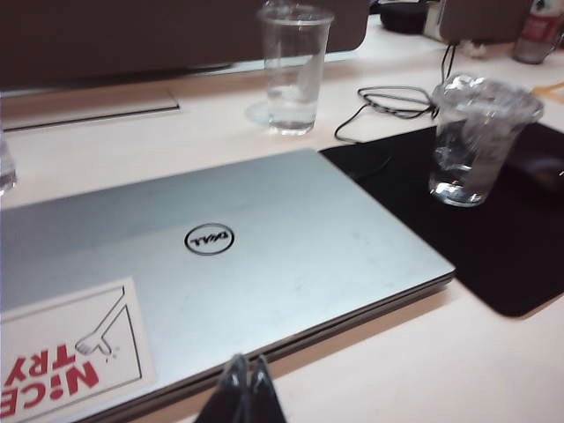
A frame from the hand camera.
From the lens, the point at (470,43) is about 92 cm away.
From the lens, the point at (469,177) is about 39 cm away.
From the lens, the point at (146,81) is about 69 cm away.
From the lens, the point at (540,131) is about 57 cm away.
